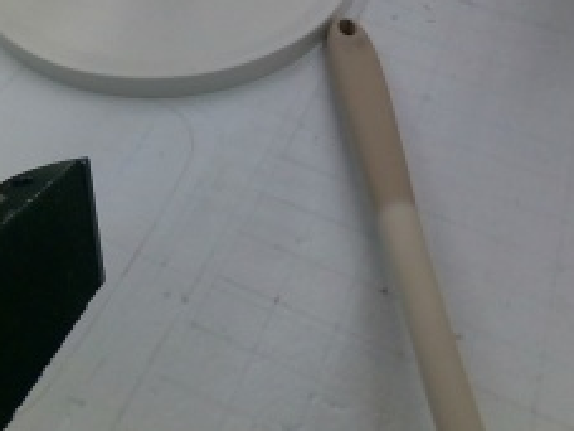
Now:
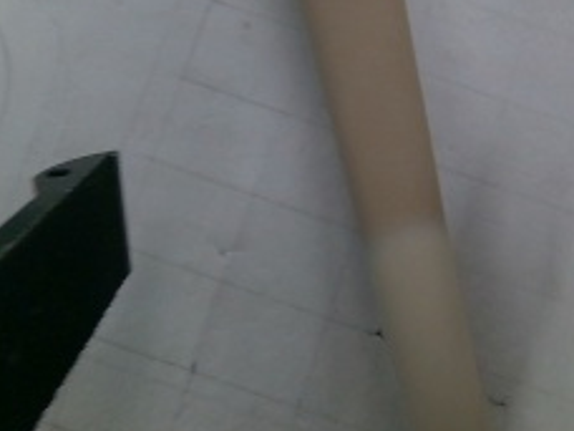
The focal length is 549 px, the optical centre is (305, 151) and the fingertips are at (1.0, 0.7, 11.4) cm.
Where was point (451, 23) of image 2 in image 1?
[423, 144]
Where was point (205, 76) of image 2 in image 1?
[292, 157]
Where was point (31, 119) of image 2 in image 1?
[201, 169]
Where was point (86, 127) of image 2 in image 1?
[229, 175]
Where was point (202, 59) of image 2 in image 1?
[292, 150]
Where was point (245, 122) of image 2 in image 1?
[312, 179]
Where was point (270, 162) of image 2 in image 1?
[325, 199]
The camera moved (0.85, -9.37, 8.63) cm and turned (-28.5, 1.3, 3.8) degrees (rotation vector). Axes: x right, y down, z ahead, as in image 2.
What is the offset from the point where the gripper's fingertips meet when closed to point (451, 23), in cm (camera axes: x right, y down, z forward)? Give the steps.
Match in image 1: (423, 144)
Lens distortion: small
With the camera's turn undone = (423, 144) rotated by (28.5, -1.3, -3.8) degrees = (415, -164)
Disparity in y = -164 - 23 = -187 px
Pixels from centre = -164 - 151 = -315 px
Depth = (focal length · move down - pixels from centre · move ahead) / disparity = (549 · (-9.37) - (-315) · 8.63) / (-187) = (-5144.13 - (-2718.45)) / (-187) = -2425.68 / (-187) = 13.0 cm
Right of the camera = (x - centre x) · depth / focal length = (451 - 305) · 13.0 / 549 = 3.5 cm
Down from the camera = (y - centre y) · depth / focal length = (23 - 151) · 13.0 / 549 = -3.0 cm
Offset = (right, down, depth) - fingertips = (3.5, -3.0, 13.0) - (1.0, 0.7, 11.4) = (2.5, -3.7, 1.6) cm
If I closed now, would that point be between the fingertips? no
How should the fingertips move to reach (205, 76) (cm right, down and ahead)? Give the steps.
Match in image 1: (292, 157)
Lens distortion: small
With the camera's turn undone = (292, 157) rotated by (28.5, -1.3, -3.8) degrees = (267, -138)
Disparity in y = -138 - 76 = -214 px
Pixels from centre = -138 - 151 = -289 px
Depth = (focal length · move down - pixels from centre · move ahead) / disparity = (549 · (-9.37) - (-289) · 8.63) / (-214) = (-5144.13 - (-2494.07)) / (-214) = -2650.06 / (-214) = 12.4 cm
Right of the camera = (x - centre x) · depth / focal length = (205 - 305) · 12.4 / 549 = -2.3 cm
Down from the camera = (y - centre y) · depth / focal length = (76 - 151) · 12.4 / 549 = -1.7 cm
Offset = (right, down, depth) - fingertips = (-2.3, -1.7, 12.4) - (1.0, 0.7, 11.4) = (-3.3, -2.4, 1.0) cm
If I closed now, would that point be between the fingertips? no
